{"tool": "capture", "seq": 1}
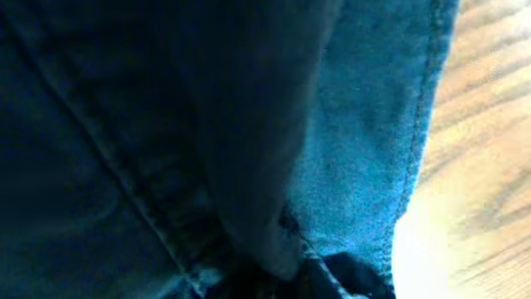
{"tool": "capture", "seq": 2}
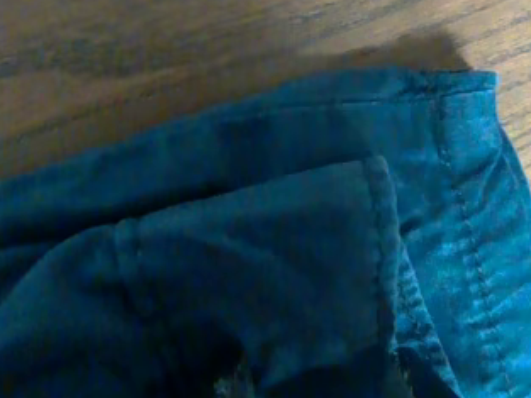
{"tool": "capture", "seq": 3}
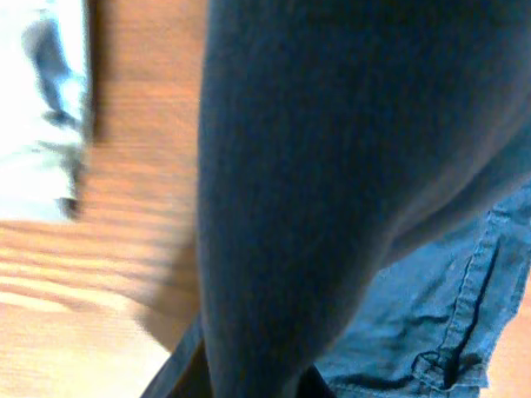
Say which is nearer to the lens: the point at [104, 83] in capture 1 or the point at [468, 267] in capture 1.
the point at [104, 83] in capture 1
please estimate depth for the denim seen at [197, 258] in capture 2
~0.096 m
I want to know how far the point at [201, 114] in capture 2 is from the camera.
~0.097 m
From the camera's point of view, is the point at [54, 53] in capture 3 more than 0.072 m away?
yes
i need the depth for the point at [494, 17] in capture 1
~0.085 m
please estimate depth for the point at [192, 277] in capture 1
~0.100 m
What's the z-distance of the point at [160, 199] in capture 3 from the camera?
~0.226 m
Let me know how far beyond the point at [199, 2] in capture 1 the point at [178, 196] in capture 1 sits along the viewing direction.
~0.025 m
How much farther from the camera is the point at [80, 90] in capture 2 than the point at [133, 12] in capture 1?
0.031 m
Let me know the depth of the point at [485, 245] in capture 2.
~0.107 m
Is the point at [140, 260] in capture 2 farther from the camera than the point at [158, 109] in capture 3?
no
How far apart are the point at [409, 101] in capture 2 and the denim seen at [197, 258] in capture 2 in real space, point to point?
~0.048 m
